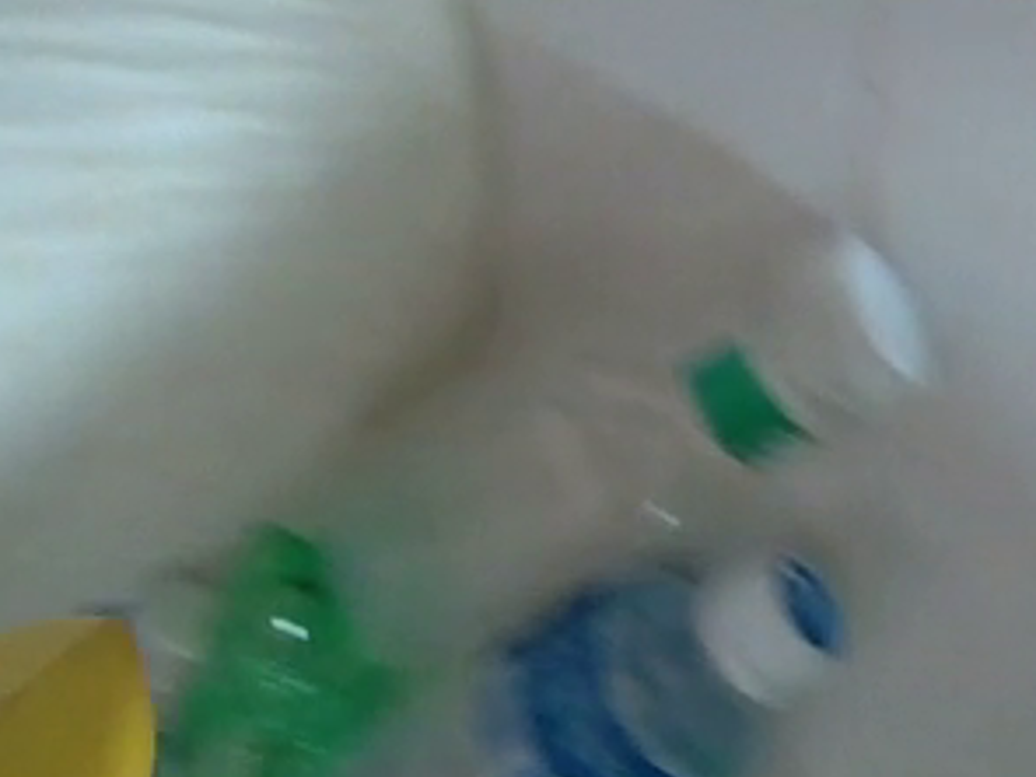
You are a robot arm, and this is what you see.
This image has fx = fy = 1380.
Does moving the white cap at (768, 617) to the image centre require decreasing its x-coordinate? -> yes
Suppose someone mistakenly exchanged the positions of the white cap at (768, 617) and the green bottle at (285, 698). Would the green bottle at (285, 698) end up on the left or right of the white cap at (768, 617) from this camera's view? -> right
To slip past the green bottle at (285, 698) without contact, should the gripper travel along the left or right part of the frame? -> right
